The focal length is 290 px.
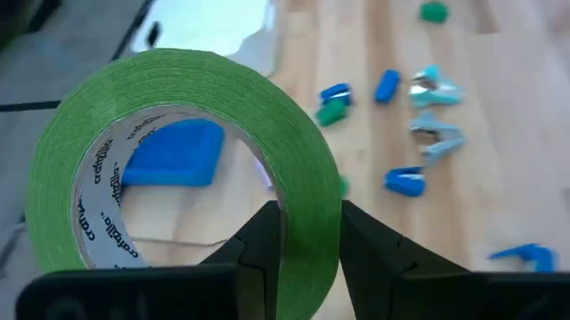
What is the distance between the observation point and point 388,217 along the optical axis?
0.290 m

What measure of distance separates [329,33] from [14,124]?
244.3 cm

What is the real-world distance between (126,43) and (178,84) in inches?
101.09

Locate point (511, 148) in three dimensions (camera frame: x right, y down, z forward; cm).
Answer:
(23.5, -1.6, 29.8)

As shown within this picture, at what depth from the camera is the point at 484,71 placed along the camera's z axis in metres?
0.353

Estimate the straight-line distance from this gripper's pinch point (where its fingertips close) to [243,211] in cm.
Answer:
22.9

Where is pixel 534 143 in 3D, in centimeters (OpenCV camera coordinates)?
(25.6, -2.0, 29.5)

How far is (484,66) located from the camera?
0.357m

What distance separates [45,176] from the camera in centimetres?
10.1

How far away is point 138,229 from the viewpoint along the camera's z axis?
0.345m

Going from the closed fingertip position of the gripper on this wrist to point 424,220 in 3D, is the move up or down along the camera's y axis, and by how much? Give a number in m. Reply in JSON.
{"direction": "down", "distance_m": 0.037}

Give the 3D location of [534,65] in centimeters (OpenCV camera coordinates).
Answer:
(29.7, -11.7, 34.2)

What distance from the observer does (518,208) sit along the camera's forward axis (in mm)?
268

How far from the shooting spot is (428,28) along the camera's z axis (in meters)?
0.410

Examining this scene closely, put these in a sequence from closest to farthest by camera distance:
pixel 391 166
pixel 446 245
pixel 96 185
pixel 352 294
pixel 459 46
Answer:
pixel 352 294 < pixel 96 185 < pixel 446 245 < pixel 391 166 < pixel 459 46

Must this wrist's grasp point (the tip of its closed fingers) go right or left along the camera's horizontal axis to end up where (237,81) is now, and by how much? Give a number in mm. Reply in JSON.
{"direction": "left", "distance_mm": 26}

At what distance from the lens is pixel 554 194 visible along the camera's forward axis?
0.877ft

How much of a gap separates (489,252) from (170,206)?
1.110 ft

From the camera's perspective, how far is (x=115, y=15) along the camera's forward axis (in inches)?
97.09

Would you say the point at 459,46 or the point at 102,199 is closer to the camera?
the point at 102,199

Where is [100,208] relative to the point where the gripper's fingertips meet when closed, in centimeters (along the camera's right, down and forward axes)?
(-8.4, -0.1, 0.3)

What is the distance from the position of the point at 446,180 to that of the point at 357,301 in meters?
0.255

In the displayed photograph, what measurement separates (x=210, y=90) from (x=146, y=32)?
0.422 m

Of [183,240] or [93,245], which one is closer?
[93,245]

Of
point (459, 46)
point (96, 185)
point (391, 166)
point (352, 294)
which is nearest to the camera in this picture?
point (352, 294)

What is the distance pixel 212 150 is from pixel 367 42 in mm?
275
